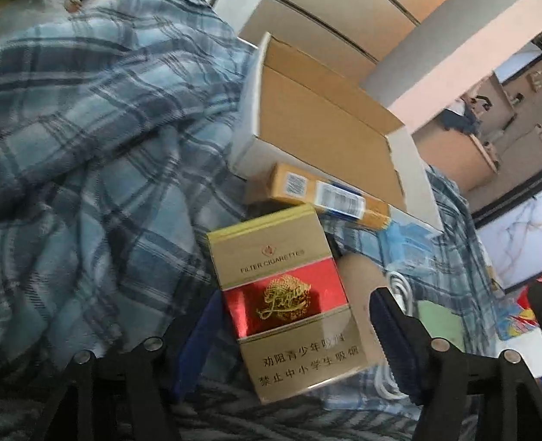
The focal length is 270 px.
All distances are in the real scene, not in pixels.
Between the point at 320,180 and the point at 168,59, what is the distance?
154 mm

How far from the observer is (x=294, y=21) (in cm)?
74.4

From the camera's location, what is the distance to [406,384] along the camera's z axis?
0.061 metres

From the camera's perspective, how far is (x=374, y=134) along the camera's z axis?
0.344 m

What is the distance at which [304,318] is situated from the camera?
0.112 meters

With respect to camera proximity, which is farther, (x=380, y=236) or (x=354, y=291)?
(x=380, y=236)

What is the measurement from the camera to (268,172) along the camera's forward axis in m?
0.143

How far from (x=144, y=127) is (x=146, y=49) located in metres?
0.096

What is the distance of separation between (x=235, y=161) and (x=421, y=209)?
0.768 ft

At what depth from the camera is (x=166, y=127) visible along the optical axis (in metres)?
0.148

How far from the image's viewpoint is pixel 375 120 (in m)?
0.337

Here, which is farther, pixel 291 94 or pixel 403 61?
pixel 403 61

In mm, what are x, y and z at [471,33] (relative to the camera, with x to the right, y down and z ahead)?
(848, -830, 687)

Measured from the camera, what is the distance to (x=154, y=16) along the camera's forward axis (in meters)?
0.184

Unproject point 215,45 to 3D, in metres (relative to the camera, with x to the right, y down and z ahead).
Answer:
(-0.069, -0.198, 0.251)

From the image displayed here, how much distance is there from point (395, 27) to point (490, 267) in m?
0.869

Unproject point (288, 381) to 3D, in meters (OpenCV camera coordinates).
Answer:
(0.006, 0.071, 0.102)

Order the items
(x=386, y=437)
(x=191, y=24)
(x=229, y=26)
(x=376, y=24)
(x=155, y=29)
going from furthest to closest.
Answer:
(x=376, y=24)
(x=229, y=26)
(x=191, y=24)
(x=155, y=29)
(x=386, y=437)

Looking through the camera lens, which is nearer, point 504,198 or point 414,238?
point 414,238

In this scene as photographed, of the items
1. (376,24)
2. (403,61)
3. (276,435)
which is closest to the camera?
(276,435)

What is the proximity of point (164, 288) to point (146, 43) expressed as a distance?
0.194 meters

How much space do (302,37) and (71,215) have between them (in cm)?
98.3

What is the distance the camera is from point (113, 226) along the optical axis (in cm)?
12.1
